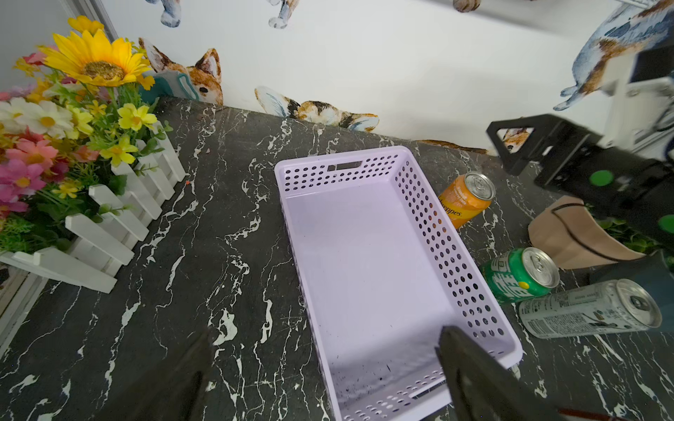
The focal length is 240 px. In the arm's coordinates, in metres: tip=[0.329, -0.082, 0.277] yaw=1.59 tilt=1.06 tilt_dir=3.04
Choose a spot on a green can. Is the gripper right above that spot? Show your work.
Green can: at (520, 275)
Where the gripper would land: (287, 359)
Offset right in the picture ≈ 0.307 m
Offset up in the picture ≈ 0.092 m
Picture right, in the arm's axes = (cos(yaw), sin(yaw)) = (cos(1.59), sin(1.59)) = (-0.019, 1.000)
Picture up, in the arm's axes = (-sin(yaw), cos(yaw)) = (-1.000, -0.019)
Move = offset right × picture right + offset up × picture up = 0.307 × (-0.019, 1.000) + 0.092 × (-1.000, -0.019) = (-0.098, 0.305) m
Goal = tip + move = (0.329, -0.082) + (-0.098, 0.305) = (0.231, 0.223) m
Length of the move = √((-0.098)² + 0.305²) = 0.320 m
Lined up (within 0.02 m)? 0.320 ≥ 0.02, so no
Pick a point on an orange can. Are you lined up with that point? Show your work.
Orange can: at (467, 198)
Where the gripper would land: (287, 359)
Offset right in the picture ≈ 0.268 m
Offset up in the picture ≈ 0.213 m
Picture right, in the arm's axes = (cos(yaw), sin(yaw)) = (cos(1.59), sin(1.59)) = (-0.019, 1.000)
Picture up, in the arm's axes = (-sin(yaw), cos(yaw)) = (-1.000, -0.019)
Move = offset right × picture right + offset up × picture up = 0.268 × (-0.019, 1.000) + 0.213 × (-1.000, -0.019) = (-0.218, 0.264) m
Goal = tip + move = (0.329, -0.082) + (-0.218, 0.264) = (0.111, 0.182) m
Length of the move = √((-0.218)² + 0.264²) = 0.342 m
Lined up (within 0.02 m)? 0.342 ≥ 0.02, so no
